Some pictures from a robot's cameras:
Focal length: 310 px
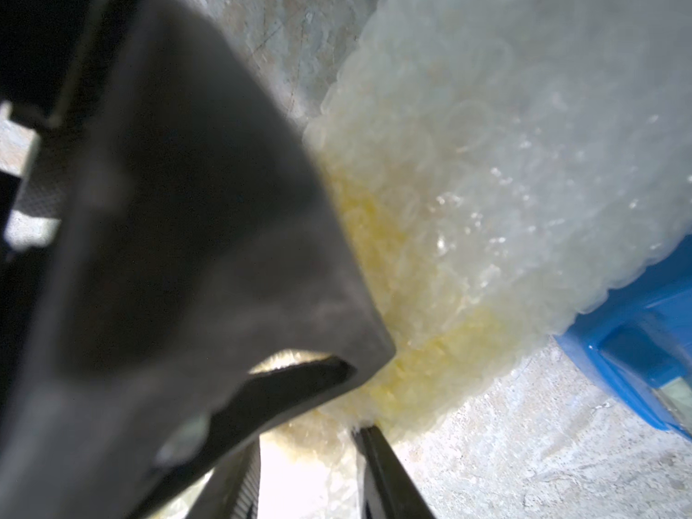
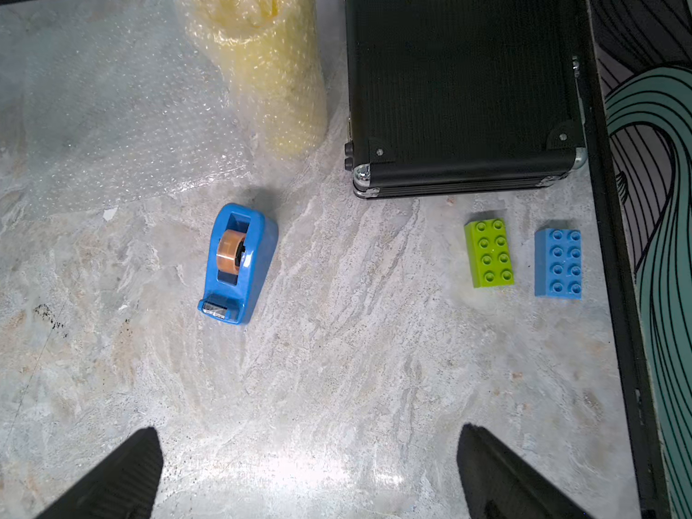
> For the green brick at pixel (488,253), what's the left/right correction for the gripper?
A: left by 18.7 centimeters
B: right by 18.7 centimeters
B
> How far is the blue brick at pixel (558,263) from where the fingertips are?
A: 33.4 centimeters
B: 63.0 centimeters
A
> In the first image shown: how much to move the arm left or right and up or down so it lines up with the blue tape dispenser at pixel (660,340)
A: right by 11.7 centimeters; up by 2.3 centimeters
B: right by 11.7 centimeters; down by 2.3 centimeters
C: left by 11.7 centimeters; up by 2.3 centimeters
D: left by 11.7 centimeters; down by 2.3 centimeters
A
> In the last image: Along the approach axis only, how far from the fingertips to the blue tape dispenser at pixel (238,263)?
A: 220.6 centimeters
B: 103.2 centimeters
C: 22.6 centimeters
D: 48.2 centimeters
C
